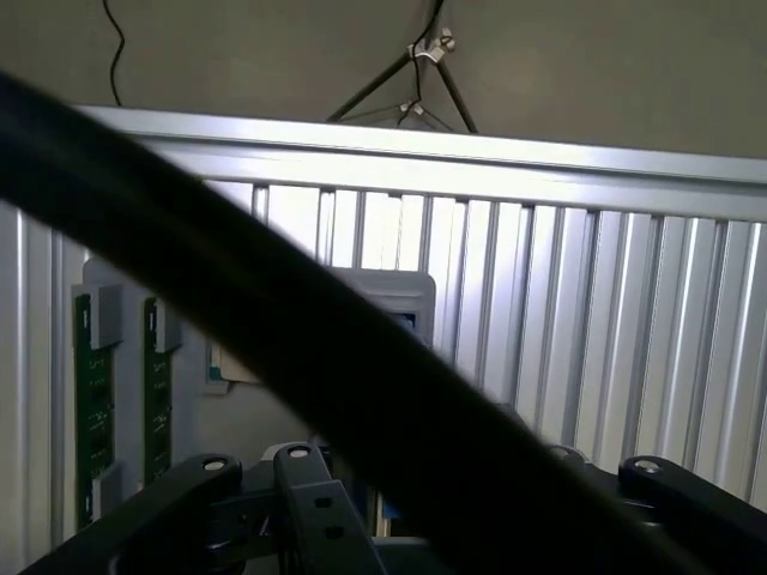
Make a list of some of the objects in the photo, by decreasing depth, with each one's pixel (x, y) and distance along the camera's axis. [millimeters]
1. black tripod: [435, 53], 721 mm
2. corrugated metal panel: [615, 300], 287 mm
3. green circuit board: [157, 395], 260 mm
4. green circuit board: [92, 368], 256 mm

